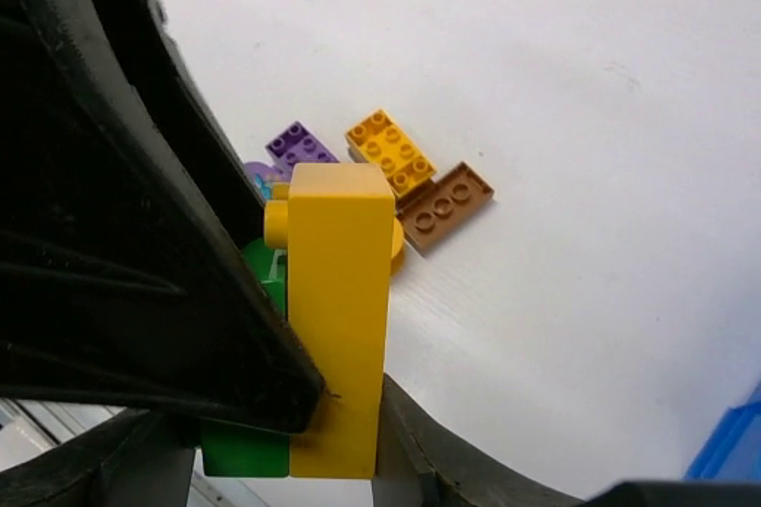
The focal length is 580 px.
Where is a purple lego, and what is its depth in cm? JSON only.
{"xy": [296, 146], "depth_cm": 41.5}
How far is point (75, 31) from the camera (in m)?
0.077
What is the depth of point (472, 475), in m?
0.082
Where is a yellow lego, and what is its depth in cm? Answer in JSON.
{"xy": [376, 140], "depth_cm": 39.3}
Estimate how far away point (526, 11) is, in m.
0.433
